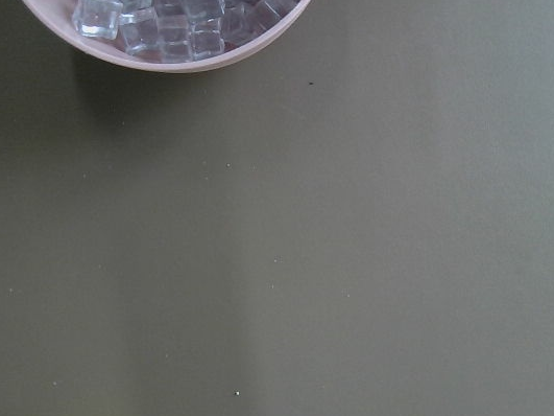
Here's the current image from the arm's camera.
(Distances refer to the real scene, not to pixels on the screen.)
d(pixel x=112, y=69, pixel x=439, y=138) = 24.4 cm.
range to pixel x=112, y=69 = 35.6 cm.
pixel x=439, y=138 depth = 34.3 cm.
depth at pixel x=149, y=32 = 30.5 cm.
estimated depth of pixel x=485, y=222 = 34.3 cm.
estimated depth of pixel x=159, y=60 = 30.7 cm.
depth reading for pixel x=534, y=106 = 33.8 cm.
